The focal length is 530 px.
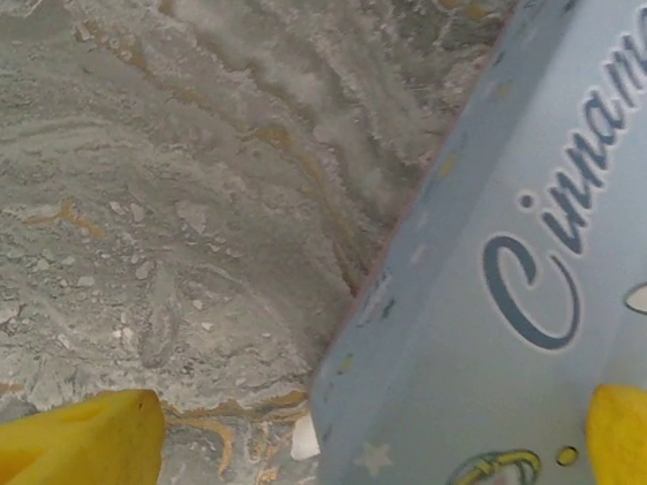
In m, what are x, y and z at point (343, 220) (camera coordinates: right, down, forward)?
(0.006, -0.007, 0.164)

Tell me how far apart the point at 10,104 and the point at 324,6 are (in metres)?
0.097

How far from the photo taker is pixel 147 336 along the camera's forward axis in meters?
0.158

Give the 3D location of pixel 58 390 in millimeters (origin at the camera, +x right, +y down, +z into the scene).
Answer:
(-74, 41, 155)

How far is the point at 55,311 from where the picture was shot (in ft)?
0.511

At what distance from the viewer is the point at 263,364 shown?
16.1cm

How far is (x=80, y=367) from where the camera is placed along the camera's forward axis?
0.512 ft

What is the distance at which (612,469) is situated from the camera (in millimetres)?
84

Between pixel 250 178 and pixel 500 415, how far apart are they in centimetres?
10.2

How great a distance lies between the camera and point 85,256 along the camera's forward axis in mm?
157

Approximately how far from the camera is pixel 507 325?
0.293ft

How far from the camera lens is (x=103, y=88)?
0.158 m

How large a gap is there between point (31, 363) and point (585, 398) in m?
0.143

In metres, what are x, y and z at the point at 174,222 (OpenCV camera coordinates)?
(-0.044, -0.006, 0.159)

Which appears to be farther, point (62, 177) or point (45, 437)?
point (62, 177)

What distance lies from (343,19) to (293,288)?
3.40 inches

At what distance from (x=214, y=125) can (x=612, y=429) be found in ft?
0.422

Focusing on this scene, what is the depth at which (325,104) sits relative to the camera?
0.164 metres

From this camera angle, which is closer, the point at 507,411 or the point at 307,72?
the point at 507,411

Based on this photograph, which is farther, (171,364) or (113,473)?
(171,364)

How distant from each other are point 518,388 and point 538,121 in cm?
4.8
